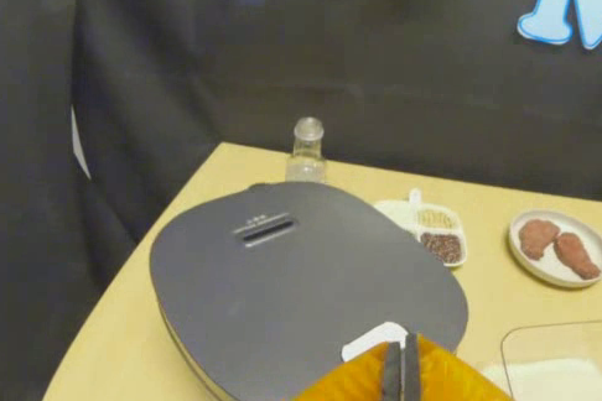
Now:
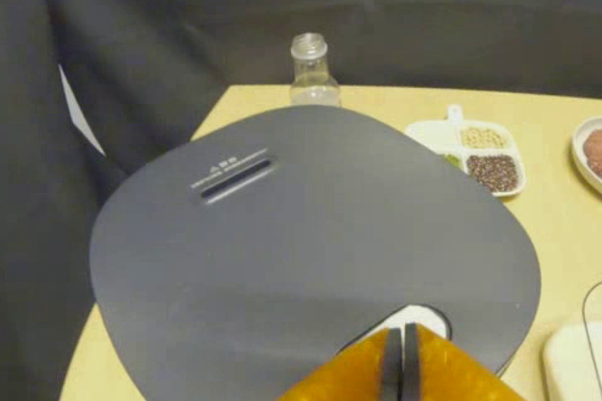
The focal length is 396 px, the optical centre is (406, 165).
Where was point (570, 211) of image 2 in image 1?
[501, 282]
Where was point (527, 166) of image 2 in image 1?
[469, 245]
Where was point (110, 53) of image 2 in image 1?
[120, 88]
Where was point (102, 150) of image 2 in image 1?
[89, 174]
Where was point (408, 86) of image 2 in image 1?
[378, 167]
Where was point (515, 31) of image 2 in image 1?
[474, 127]
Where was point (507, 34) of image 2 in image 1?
[466, 129]
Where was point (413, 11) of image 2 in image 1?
[391, 102]
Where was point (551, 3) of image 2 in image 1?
[508, 105]
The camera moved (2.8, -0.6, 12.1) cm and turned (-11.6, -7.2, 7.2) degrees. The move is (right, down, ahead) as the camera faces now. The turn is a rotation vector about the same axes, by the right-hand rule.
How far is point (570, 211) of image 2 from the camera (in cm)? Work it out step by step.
Same point in image 1: (501, 282)
Lens distortion: too large to triangulate
Depth ≈ 53.4 cm
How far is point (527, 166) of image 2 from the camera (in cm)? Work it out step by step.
Same point in image 1: (469, 245)
Lens distortion: too large to triangulate
Depth ≈ 60.8 cm
